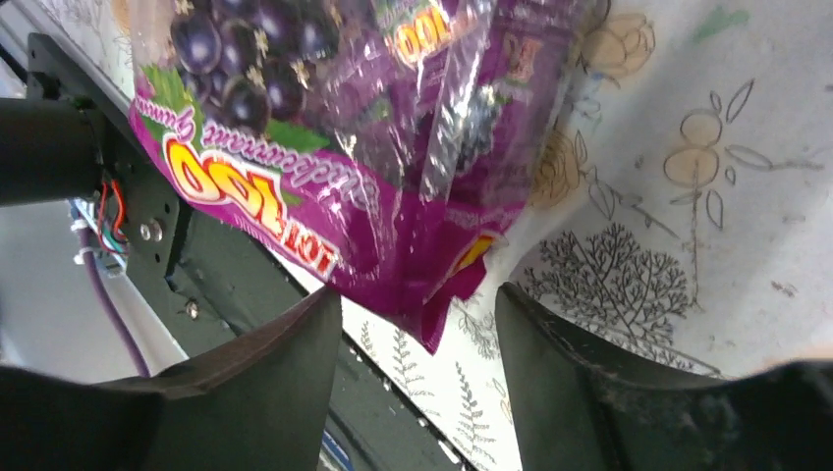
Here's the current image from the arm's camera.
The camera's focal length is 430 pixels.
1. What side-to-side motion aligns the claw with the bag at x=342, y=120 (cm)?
1.7 cm to the left
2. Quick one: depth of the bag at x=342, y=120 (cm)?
roughly 9.7 cm
